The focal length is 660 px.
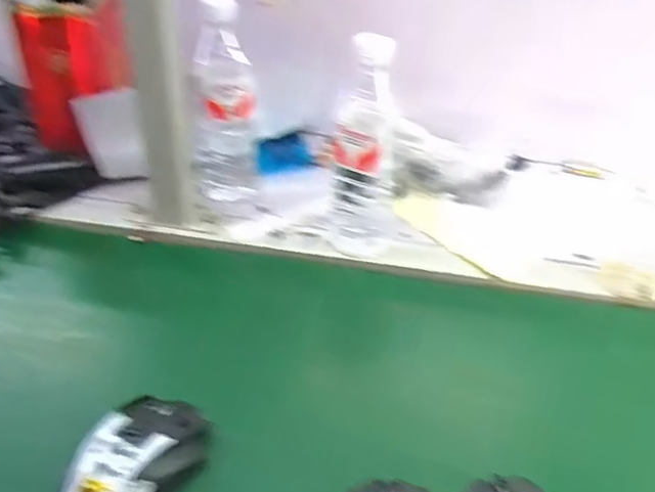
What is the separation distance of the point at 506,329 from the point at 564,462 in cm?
17.7

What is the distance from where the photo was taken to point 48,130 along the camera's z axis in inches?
31.78

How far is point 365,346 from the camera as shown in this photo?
0.750m

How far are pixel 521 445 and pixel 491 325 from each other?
149mm

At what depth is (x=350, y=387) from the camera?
0.738 metres

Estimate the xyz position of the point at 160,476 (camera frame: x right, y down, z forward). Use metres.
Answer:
(-0.116, 0.159, 0.463)

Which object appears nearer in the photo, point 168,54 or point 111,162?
point 168,54

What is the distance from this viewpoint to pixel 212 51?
723 millimetres

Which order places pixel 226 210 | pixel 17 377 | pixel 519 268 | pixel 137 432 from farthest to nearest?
pixel 226 210, pixel 519 268, pixel 17 377, pixel 137 432

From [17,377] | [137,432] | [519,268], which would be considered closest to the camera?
[137,432]

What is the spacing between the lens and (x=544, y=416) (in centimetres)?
80.3

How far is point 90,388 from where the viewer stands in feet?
2.238

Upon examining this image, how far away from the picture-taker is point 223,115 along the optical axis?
29.16 inches

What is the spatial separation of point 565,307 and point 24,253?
0.633 m

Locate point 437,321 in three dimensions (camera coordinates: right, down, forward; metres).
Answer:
(0.131, 0.091, 0.787)

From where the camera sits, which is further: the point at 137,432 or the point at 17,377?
the point at 17,377

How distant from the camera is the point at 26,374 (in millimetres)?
596

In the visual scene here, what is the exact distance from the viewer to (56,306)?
0.707 meters

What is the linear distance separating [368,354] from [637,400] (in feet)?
1.147

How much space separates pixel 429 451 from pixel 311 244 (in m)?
0.274

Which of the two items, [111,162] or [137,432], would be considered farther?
[111,162]

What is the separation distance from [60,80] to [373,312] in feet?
1.455

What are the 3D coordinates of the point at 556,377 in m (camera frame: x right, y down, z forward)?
(0.284, 0.164, 0.810)
